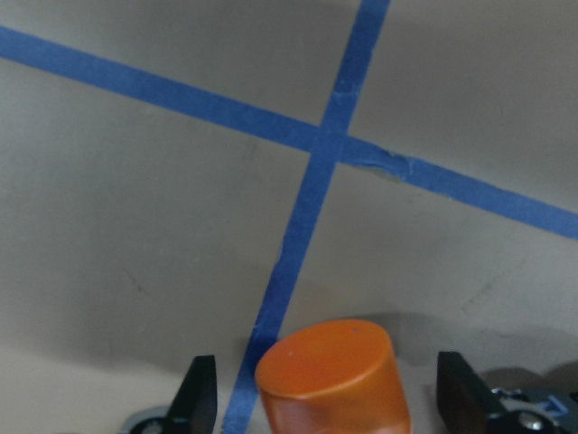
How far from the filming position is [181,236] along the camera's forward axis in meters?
0.15

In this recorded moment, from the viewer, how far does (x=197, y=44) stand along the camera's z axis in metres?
0.15

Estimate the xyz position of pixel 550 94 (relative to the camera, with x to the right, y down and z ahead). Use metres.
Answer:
(0.098, -0.046, 0.158)

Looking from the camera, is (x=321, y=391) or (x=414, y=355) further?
(x=414, y=355)

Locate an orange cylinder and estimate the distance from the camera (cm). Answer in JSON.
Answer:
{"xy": [331, 374], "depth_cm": 13.9}

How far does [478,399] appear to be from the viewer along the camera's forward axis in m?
0.12

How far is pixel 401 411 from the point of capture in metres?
0.15

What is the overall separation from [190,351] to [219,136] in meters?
0.08

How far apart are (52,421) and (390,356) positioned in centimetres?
13.1

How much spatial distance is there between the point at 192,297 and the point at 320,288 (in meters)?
0.05

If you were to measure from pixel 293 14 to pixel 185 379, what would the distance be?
128mm

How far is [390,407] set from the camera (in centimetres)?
14.2

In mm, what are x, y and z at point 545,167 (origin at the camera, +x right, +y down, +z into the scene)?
(99, -19, 163)

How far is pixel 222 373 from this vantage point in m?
0.16

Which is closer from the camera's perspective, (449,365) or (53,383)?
(449,365)

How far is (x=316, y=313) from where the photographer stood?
6.42 inches

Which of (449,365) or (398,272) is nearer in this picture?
(449,365)

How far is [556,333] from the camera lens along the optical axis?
0.17 meters
